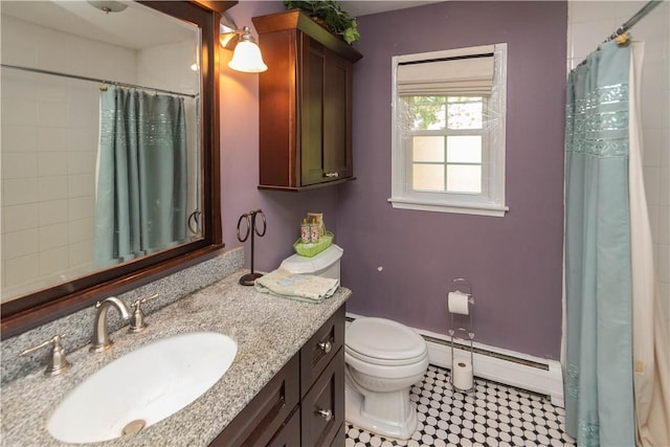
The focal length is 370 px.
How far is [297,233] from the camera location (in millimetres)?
2252

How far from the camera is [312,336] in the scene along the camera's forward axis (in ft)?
4.05

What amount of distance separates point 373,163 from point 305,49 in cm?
101

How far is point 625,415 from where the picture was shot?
154cm

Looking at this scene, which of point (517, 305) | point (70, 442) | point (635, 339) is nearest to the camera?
point (70, 442)

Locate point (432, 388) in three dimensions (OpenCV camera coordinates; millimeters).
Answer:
(591, 999, 2260)

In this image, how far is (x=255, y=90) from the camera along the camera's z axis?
1798 mm

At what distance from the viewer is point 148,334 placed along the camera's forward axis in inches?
44.8

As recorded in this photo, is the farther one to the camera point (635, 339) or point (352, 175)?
point (352, 175)

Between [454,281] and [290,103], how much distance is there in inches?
60.7

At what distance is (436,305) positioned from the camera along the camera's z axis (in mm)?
2523

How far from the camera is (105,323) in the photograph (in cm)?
106

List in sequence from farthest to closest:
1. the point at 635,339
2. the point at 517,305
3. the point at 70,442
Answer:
the point at 517,305 > the point at 635,339 > the point at 70,442

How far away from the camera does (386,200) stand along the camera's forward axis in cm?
260

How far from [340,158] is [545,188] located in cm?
121

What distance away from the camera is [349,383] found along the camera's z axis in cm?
211

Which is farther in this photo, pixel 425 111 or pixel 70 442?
pixel 425 111

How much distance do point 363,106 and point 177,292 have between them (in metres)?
1.78

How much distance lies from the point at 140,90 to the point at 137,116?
0.09 m

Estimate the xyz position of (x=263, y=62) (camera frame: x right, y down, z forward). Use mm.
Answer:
(-312, -700, 1625)

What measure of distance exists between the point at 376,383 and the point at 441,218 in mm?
1134

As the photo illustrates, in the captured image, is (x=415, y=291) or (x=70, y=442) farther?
(x=415, y=291)

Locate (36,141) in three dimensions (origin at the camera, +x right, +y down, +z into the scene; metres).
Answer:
(-0.77, -0.21, 0.97)
